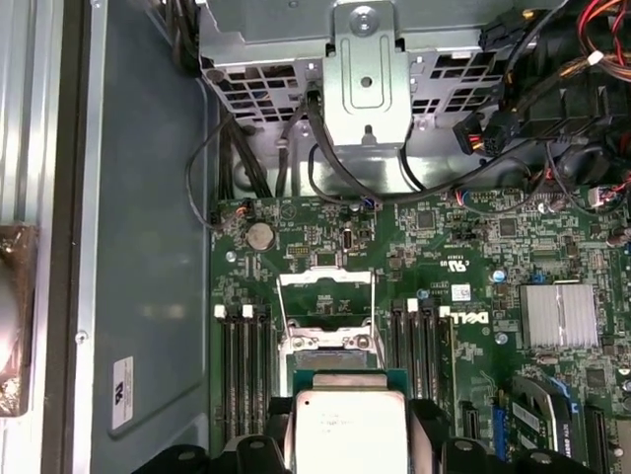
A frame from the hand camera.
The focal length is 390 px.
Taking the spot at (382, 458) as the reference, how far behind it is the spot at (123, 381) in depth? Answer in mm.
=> 42 mm.
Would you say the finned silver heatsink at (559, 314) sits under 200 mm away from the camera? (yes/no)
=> No.
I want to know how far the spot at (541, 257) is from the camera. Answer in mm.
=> 277 mm.
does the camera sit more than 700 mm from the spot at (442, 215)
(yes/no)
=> No.
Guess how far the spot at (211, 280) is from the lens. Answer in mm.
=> 297 mm.
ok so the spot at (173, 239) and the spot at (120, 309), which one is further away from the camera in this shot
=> The spot at (173, 239).
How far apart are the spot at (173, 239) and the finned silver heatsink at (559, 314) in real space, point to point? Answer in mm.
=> 260 mm.
